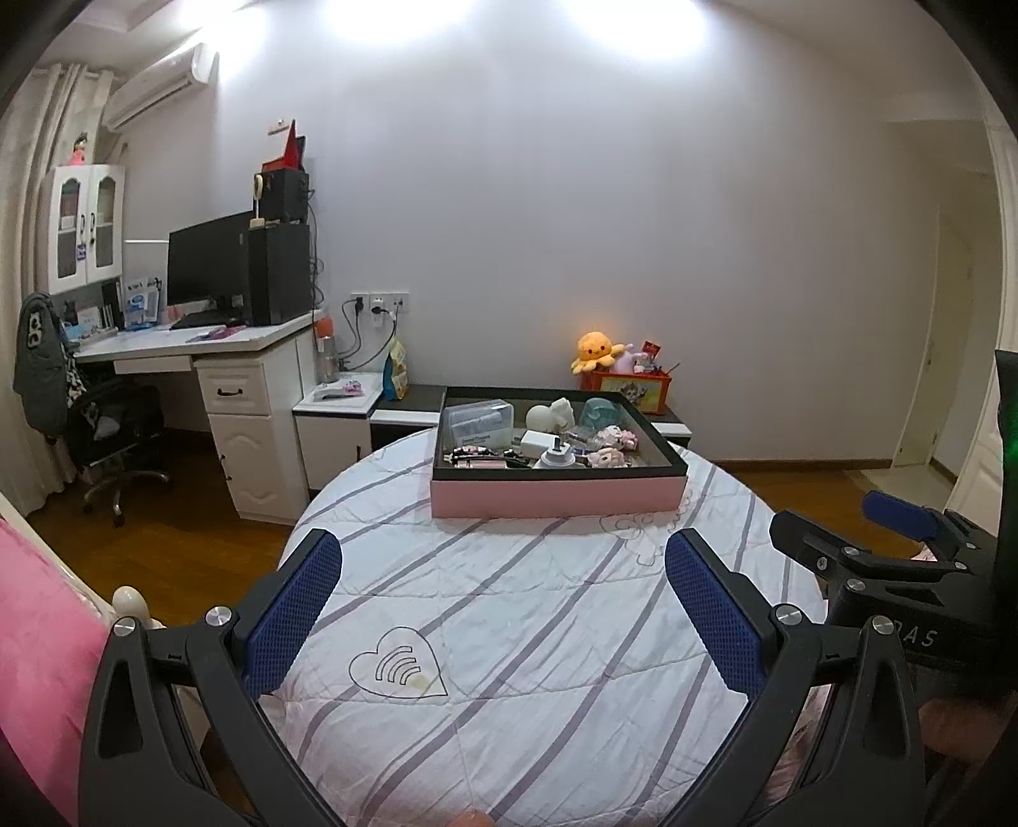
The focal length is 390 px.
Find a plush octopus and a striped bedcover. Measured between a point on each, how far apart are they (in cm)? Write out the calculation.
Plush octopus: pixel (595, 348), depth ≈ 143.0 cm
Striped bedcover: pixel (528, 673), depth ≈ 23.1 cm
Offset across the image ≈ 55.6 cm
Depth offset = 143.0 − 23.1 = 119.9 cm
Total distance = √(offset across the image² + depth offset²) = √(55.6² + 119.9²) = 132.2 cm
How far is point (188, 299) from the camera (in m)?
1.296
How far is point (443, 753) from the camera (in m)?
0.171
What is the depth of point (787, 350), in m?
1.589
